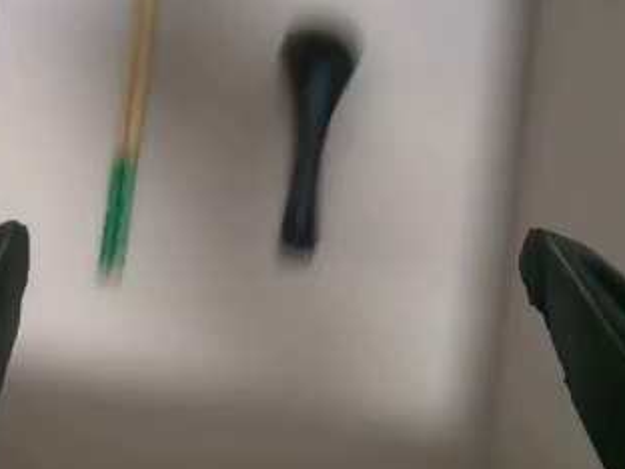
> Between point (3, 155) and point (19, 199), how far is it, in m? A rough figure will do.
0.03 m.
> Can you tell if point (515, 109) is more than 0.3 m away from the camera? Return a boolean.
True
> How much distance separates the camera from point (85, 397), in m? A rough figure will do.
0.37 m.
> How far is point (69, 359) from where the picture was taken, in m? A rough figure will do.
0.37 m.
> Need depth of point (359, 169) from the camera. I need it in m. A rough figure will do.
0.42 m.
> What is the distance between the camera and point (19, 199), in m? A rough figure will do.
0.38 m.
